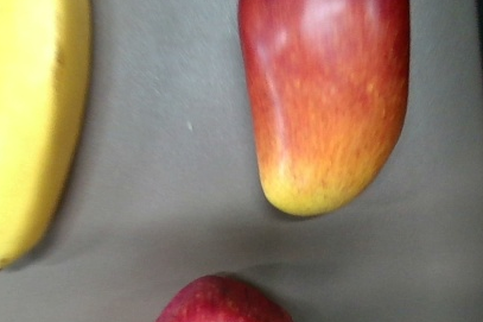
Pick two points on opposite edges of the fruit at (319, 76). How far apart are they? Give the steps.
Actual span ≈ 5.7 cm
Opposite edges: (246, 76), (407, 76)
Span in the image = 407 - 246 = 161 px
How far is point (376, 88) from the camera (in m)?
0.155
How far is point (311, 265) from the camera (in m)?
0.221
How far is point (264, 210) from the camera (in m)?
0.216
